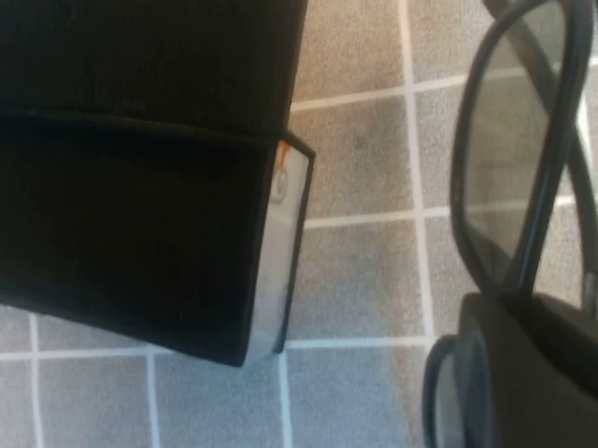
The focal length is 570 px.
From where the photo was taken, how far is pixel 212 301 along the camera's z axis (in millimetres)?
157

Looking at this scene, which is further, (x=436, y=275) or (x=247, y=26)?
(x=436, y=275)

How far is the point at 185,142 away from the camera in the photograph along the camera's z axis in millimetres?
160

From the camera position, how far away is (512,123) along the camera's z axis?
169 millimetres

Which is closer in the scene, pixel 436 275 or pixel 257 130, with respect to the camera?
pixel 257 130

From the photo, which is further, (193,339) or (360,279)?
(360,279)

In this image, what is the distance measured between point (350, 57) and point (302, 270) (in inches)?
2.83

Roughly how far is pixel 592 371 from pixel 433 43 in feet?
0.398

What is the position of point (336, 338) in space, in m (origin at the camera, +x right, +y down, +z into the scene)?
(0.013, 0.033, 0.184)

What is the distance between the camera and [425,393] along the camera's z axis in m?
0.175

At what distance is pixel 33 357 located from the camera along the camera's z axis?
216mm

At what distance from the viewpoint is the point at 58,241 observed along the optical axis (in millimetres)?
172

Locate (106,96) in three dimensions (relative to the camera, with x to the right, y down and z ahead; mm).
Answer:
(-56, -41, 167)

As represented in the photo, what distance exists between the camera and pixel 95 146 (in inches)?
6.62

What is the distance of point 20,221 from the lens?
17.6 centimetres

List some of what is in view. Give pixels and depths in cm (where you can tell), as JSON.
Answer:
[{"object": "glasses", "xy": [509, 186]}, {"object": "case", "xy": [140, 186], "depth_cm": 16.4}]

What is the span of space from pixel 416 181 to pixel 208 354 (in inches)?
3.26

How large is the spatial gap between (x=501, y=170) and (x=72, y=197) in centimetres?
12.8
